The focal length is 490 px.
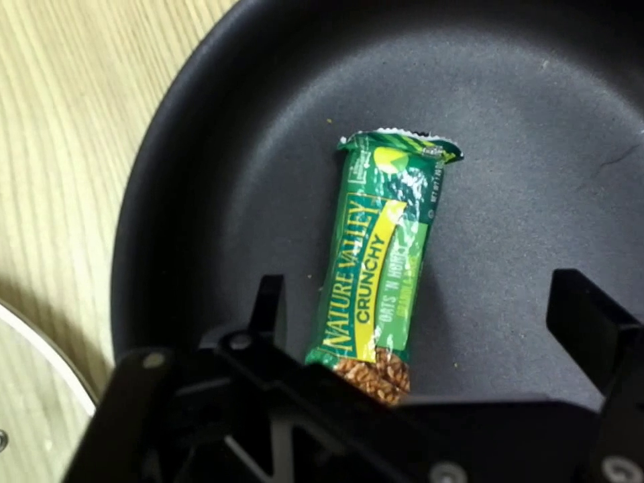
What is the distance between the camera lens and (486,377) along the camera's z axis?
224mm

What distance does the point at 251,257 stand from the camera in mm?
221

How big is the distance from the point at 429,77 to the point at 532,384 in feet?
0.486

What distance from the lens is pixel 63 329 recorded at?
0.732 ft

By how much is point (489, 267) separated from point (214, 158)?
132mm

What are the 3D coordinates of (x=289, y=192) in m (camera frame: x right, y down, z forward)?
(-0.015, -0.022, 0.222)

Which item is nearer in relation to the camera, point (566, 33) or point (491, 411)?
point (491, 411)

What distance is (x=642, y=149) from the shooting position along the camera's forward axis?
0.736 feet

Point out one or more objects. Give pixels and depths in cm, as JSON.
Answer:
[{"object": "bar", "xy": [376, 255], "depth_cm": 19.7}]

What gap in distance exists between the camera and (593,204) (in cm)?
22.5

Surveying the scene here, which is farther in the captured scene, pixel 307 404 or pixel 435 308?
pixel 435 308

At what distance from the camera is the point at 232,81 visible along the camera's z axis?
185 mm

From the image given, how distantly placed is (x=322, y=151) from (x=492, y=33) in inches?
3.75

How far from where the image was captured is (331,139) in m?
0.223

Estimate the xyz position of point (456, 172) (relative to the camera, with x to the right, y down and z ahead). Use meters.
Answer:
(0.062, -0.032, 0.224)

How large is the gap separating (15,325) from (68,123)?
0.304 feet

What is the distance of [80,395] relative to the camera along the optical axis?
0.212 metres
